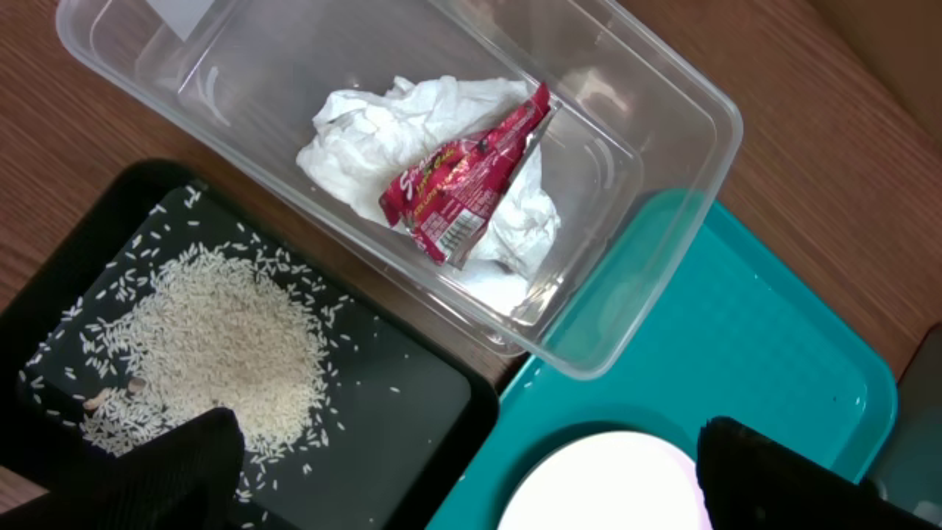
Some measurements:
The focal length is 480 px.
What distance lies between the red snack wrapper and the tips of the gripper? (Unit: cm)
21.7 cm
